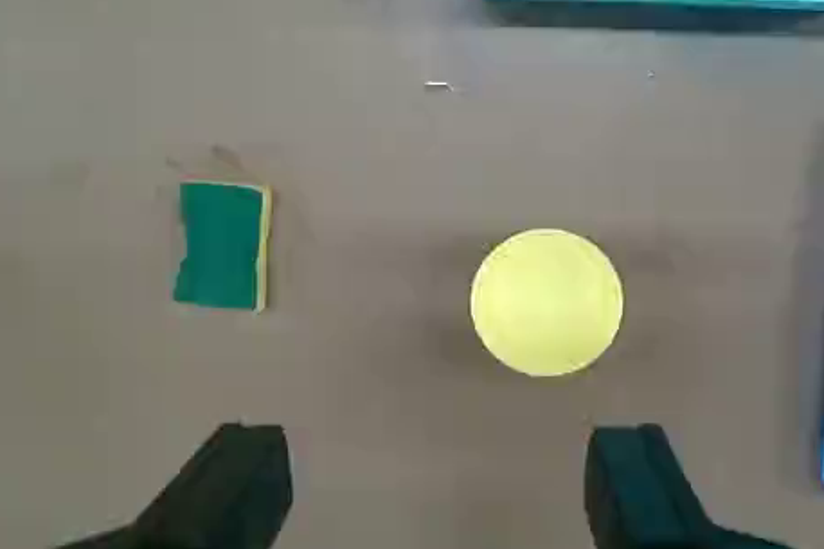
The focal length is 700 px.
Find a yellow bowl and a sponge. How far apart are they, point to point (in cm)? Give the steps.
Yellow bowl: at (547, 290), depth ≈ 54.5 cm
Sponge: at (223, 215), depth ≈ 57.9 cm
Gap in the image plane ≈ 27.3 cm
Depth gap = 57.9 - 54.5 = 3.4 cm
Straight-line distance = sqrt(gap in the image plane^2 + depth gap^2) = sqrt(27.3^2 + 3.4^2) = 27.5 cm
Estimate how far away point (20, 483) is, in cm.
63.5
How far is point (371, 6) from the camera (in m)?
0.55
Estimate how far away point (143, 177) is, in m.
0.58
